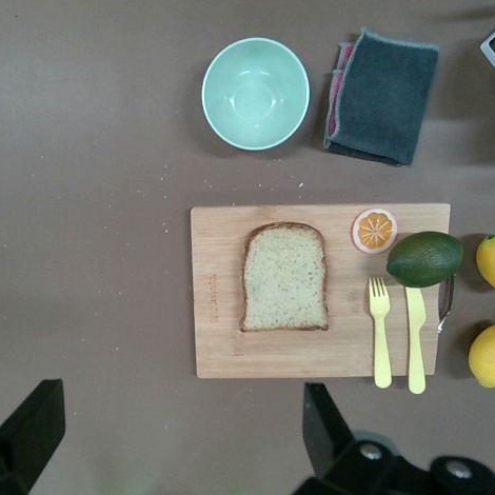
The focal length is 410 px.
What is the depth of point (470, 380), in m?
0.571
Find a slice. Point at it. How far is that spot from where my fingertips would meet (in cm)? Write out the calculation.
Where the fingertips would meet: pixel (187, 392), depth ~ 16.4 cm
Slice: pixel (283, 276), depth ~ 52.0 cm
Ahead = object depth - fingertip depth = 52.0 - 16.4 = 35.6 cm
Right of the fingertips ~ 9.9 cm
Down from the fingertips ~ -1.8 cm
Total distance = sqrt(ahead**2 + right**2 + down**2) = sqrt(35.6**2 + 9.9**2 + (-1.8)**2) = 37.0 cm
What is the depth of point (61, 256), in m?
0.554
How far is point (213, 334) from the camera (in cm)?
55.6
